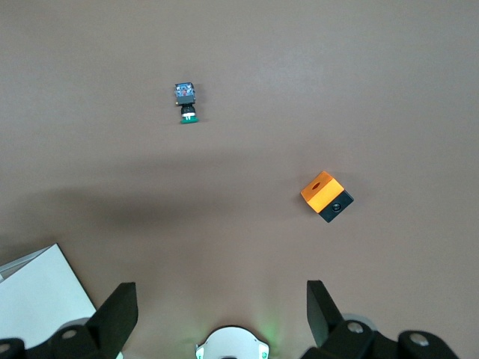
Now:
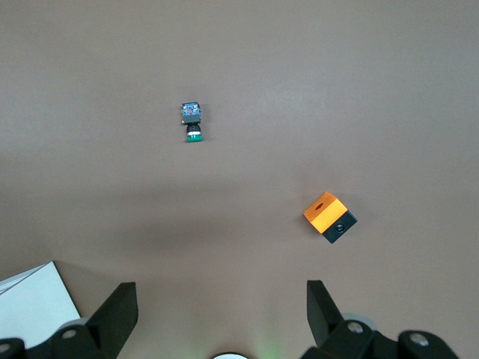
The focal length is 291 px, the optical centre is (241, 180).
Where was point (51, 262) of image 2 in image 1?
[55, 244]
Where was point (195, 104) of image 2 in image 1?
[189, 84]
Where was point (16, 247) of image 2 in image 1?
[20, 231]
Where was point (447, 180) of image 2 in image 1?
[447, 157]
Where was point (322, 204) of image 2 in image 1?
[319, 184]
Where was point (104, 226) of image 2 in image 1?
[104, 209]
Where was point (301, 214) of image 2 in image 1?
[299, 193]
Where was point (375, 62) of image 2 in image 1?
[375, 35]
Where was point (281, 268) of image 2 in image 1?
[279, 247]
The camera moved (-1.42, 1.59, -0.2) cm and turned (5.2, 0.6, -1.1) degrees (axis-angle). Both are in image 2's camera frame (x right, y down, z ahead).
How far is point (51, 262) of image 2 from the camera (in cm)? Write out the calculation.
Match in image 1: (55, 244)
Lens distortion: small
Corrected for the turn = (55, 244) rotated by (-5.2, -0.6, 1.1) degrees = (45, 269)
Parallax in y = 269 - 262 = 7 px, too small to triangulate
Depth by eye ~ 66.4 cm
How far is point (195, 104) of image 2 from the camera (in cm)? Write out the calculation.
Match in image 1: (189, 84)
Lens distortion: small
Corrected for the turn = (189, 84) rotated by (-5.2, -0.6, 1.1) degrees = (189, 111)
Parallax in y = 111 - 104 = 7 px, too small to triangulate
Depth by eye ~ 59.1 cm
